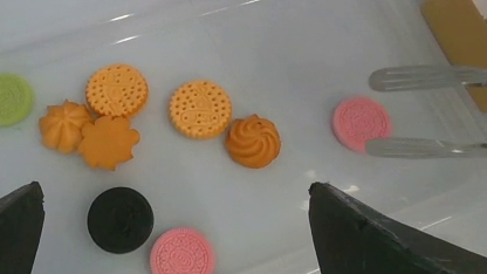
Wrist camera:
Q: If a detector's box slid from the black cookie at pixel [119, 216] onto the ridged orange swirl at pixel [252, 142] by mistake, did it slide right or left?
A: right
Q: Seen from the camera, to align the gripper with the ridged orange swirl, should I move the ridged orange swirl right or left?
A: left
Q: Measuring how far the pale orange biscuit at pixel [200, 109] is from the black cookie at pixel [119, 216], with the tape's end hooked on the pale orange biscuit, which way does the tape run across the photo: right or left?
A: left
